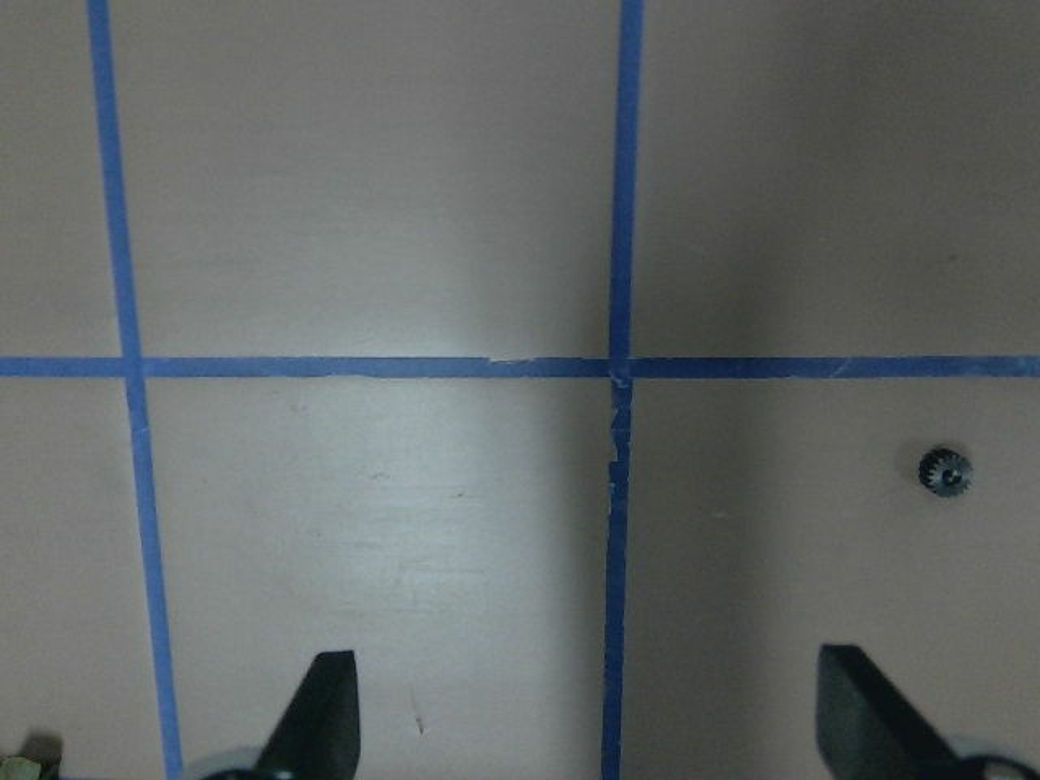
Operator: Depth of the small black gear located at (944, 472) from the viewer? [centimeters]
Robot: 36.1 cm.
